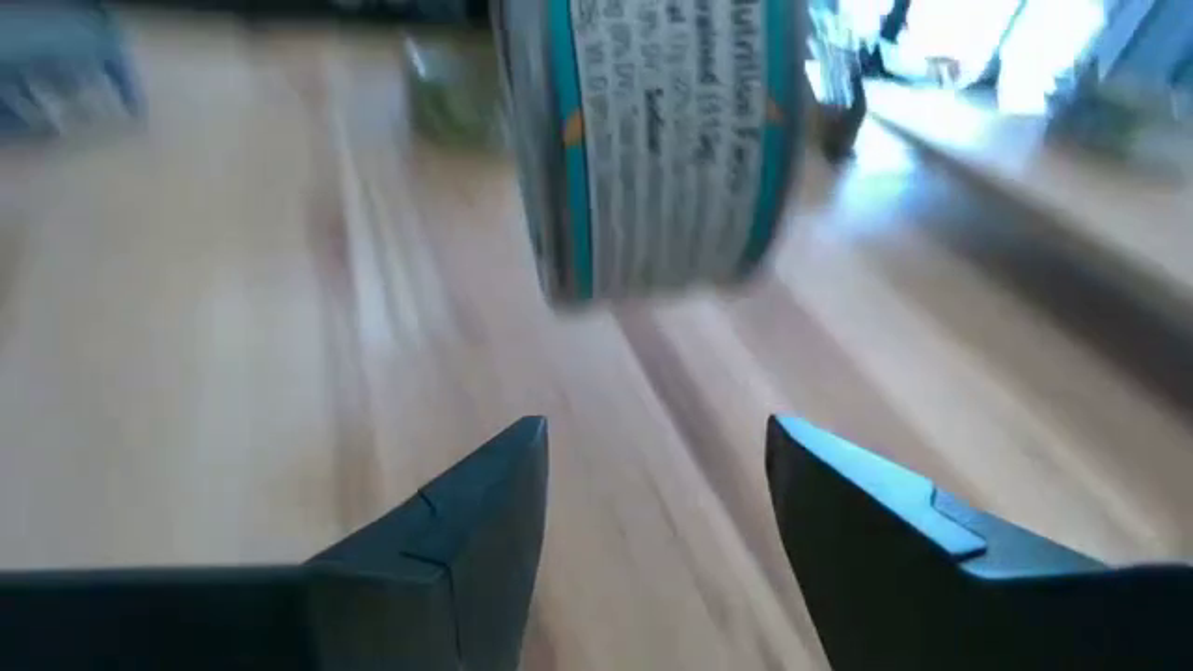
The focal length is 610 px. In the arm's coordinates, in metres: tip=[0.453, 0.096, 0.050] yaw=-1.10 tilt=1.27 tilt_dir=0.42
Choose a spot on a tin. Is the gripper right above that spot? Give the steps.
Tin: pixel (653, 150)
Spot straight below the gripper: (615, 601)
Gap right in the picture ~ -0.011 m (measured in the arm's xy plane; from this camera angle, the point appears right of the landing spot)
Gap up in the picture ~ 0.007 m
Picture right, in the arm's axes = (cos(yaw), sin(yaw)) = (cos(-1.10), sin(-1.10)) = (0.454, -0.891)
Picture up, in the arm's axes = (-sin(yaw), cos(yaw)) = (0.891, 0.454)
Move = gap right * picture right + gap up * picture up = -0.011 * (0.454, -0.891) + 0.007 * (0.891, 0.454) = (0.001, 0.013) m
Target = tip + move = (0.453, 0.096) + (0.001, 0.013) = (0.454, 0.109) m
Length of the move = sqrt(0.001**2 + 0.013**2) = 0.013 m
Lined up (within 0.02 m)? 0.013 < 0.02, so yes
